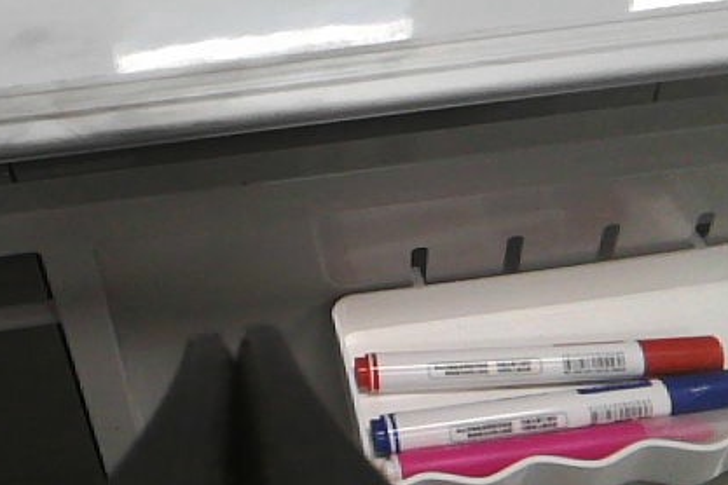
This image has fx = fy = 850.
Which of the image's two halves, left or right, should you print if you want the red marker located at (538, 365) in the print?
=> Right
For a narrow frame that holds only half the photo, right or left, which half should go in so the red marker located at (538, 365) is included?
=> Right
